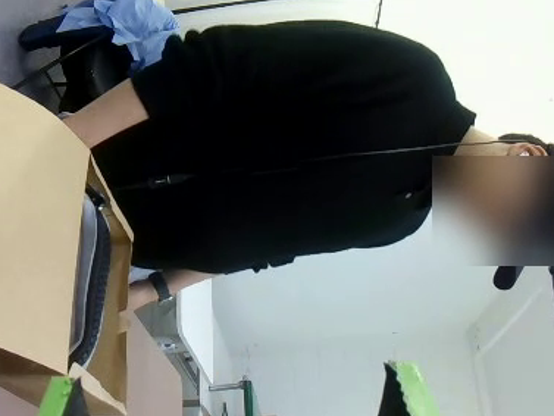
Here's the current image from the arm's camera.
The person located at (x=272, y=143) sits 81 cm from the camera.
Taking depth into account, the person located at (x=272, y=143) and point (x=157, y=382) are 54 cm apart.
Of point (x=341, y=238) and point (x=497, y=77), the one in front from the camera's view is point (x=341, y=238).
The estimated depth of point (x=426, y=141) from the camera is 82 cm.
